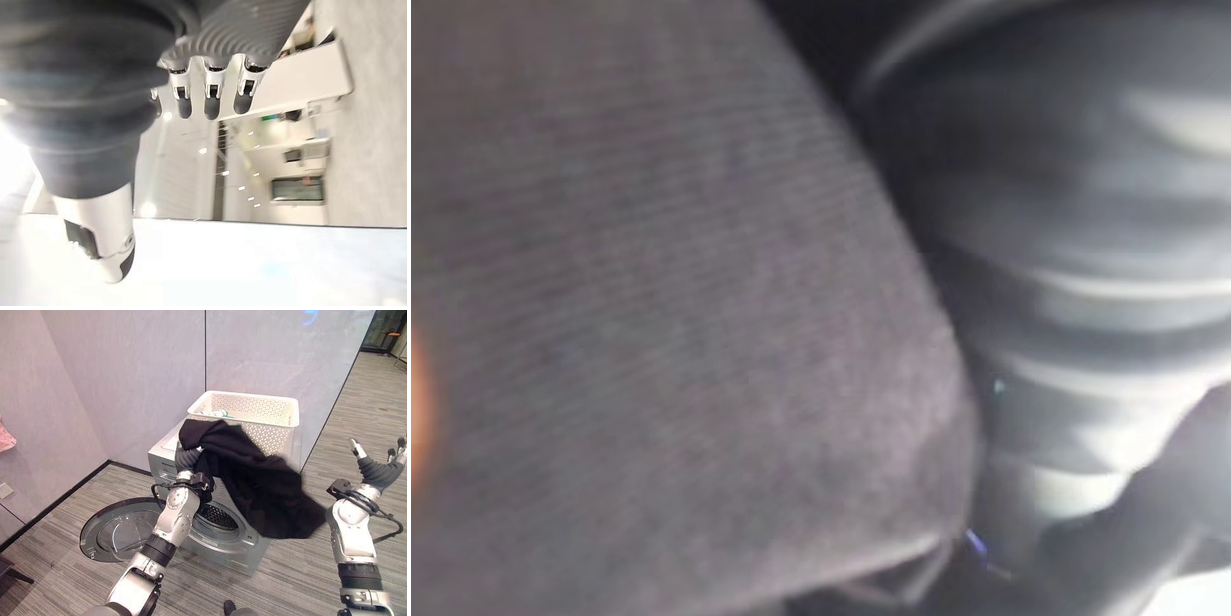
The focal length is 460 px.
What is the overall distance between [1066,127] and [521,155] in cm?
6.7

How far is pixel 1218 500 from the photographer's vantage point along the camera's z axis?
0.235 ft

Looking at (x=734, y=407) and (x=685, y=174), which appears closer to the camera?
(x=734, y=407)

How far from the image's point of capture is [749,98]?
7.5cm

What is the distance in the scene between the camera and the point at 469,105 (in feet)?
0.18

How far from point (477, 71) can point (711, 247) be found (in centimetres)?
3.1

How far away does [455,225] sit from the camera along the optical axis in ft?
0.18

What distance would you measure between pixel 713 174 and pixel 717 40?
0.067 feet

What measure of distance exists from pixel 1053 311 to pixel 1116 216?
14 mm

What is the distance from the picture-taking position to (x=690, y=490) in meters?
0.05

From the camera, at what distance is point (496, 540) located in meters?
0.04

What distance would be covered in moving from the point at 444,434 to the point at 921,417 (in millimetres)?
51

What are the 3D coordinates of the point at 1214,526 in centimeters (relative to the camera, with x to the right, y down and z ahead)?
(6.6, 3.7, 7.1)

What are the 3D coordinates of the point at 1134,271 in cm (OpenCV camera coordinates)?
(3.4, -0.4, 5.0)

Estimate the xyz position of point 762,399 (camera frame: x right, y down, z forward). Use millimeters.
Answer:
(-6, 10, 51)

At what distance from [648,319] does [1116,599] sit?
0.09m

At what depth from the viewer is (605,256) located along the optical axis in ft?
0.21

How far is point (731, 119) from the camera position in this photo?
7.3 centimetres

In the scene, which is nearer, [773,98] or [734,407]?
[734,407]

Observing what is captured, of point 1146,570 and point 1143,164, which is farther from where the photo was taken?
point 1146,570

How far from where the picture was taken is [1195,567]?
7.2 cm
